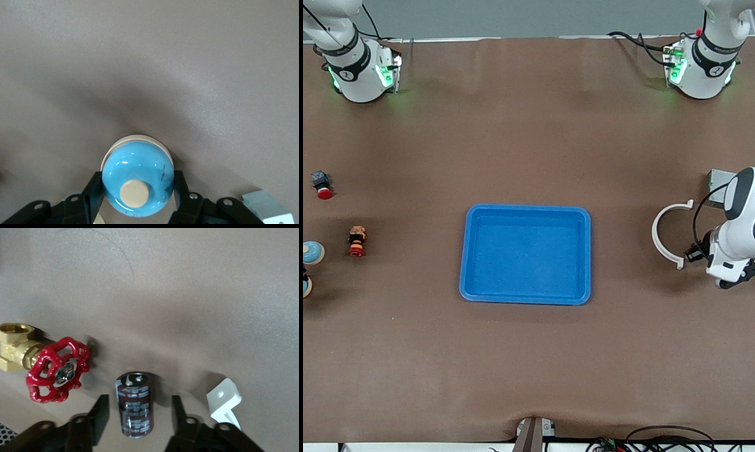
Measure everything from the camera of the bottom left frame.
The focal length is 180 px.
Can you estimate how wide the capacitor at (134, 409) actually is (centimetres)? Reply in plain English. Answer: I'd say 2.7 cm.
Longest side of the capacitor at (134, 409) — how long (centimetres)? Reply in plain English. Answer: I'd guess 5.3 cm.
Distance of the capacitor at (134, 409) from the lens (centimetres)? Reply in plain English. Answer: Close to 13.7 cm.
